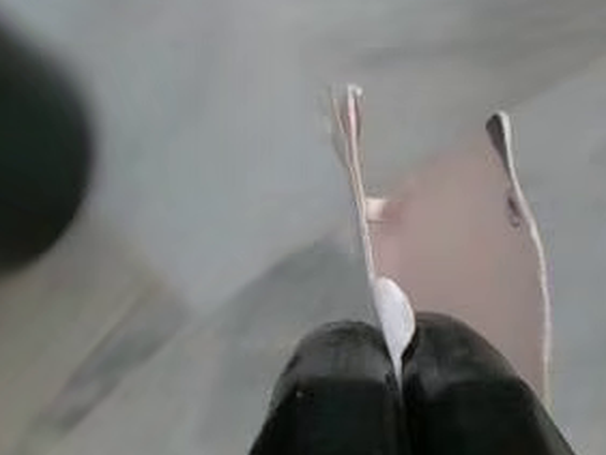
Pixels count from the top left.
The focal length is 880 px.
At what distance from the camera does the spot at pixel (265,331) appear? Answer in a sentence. The range from the camera to the spot at pixel (265,331) is 720mm.
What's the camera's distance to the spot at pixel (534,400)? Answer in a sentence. The depth at the spot at pixel (534,400) is 72mm.
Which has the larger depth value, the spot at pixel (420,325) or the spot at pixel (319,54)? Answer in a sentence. Between the spot at pixel (420,325) and the spot at pixel (319,54), the more distant from the lens is the spot at pixel (319,54).
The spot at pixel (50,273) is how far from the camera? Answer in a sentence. The spot at pixel (50,273) sits 818mm from the camera.
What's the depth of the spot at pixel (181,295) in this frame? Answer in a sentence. The depth at the spot at pixel (181,295) is 757mm.
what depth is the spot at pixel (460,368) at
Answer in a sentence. The spot at pixel (460,368) has a depth from the camera of 75mm.
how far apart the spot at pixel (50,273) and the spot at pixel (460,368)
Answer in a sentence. Measured point to point, the spot at pixel (50,273) and the spot at pixel (460,368) are 784mm apart.
